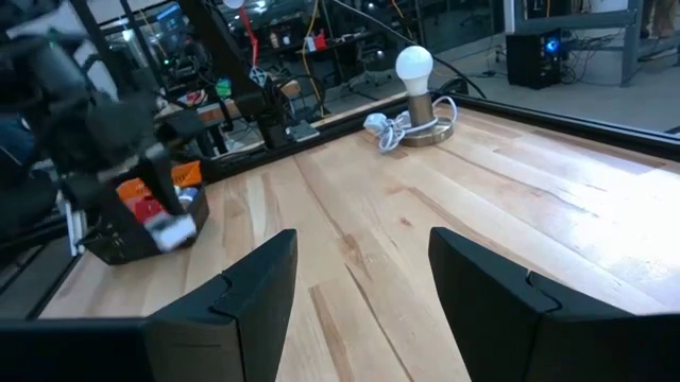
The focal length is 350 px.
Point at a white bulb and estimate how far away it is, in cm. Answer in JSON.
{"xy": [414, 59], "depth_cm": 57.4}
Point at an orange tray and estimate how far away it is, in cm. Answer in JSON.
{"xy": [187, 176], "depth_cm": 58.1}
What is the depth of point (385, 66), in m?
4.18
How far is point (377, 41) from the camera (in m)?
4.05
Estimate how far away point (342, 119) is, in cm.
78.2
